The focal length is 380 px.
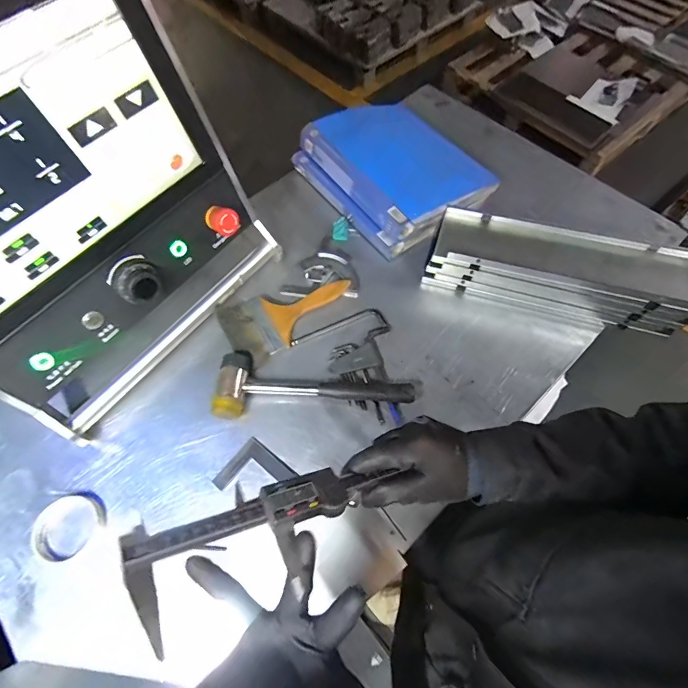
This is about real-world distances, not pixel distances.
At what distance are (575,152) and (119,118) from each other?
2481 mm

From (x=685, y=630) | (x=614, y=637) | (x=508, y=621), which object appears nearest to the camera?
(x=685, y=630)

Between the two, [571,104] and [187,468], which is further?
[571,104]

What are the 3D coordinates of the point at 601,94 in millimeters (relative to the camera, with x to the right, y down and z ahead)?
(1415, -1372, 2097)

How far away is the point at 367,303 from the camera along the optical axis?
67.2cm

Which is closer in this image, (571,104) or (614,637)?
(614,637)

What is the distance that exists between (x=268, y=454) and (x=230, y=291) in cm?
28.6

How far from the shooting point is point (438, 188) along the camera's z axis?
31.36 inches

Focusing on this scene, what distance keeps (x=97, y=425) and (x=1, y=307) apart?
234 mm

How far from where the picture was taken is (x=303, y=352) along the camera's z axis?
63.1cm

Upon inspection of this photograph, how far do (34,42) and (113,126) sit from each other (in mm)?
88

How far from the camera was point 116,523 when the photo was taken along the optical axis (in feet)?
1.714

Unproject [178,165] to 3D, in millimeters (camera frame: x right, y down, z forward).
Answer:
(-220, -238, 508)

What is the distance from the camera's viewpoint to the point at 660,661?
200 mm

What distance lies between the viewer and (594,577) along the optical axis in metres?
0.267

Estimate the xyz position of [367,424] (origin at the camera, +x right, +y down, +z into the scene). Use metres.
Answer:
(0.035, 0.122, 0.577)

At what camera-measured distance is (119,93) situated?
0.426 meters

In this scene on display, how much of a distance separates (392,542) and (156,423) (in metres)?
0.394

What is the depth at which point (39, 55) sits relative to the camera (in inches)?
14.47

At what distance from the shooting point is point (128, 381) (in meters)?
0.616

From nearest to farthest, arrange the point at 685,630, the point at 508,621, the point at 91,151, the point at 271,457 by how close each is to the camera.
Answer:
the point at 685,630 → the point at 508,621 → the point at 91,151 → the point at 271,457

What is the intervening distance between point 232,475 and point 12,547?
0.310 m

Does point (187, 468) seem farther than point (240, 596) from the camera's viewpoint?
Yes
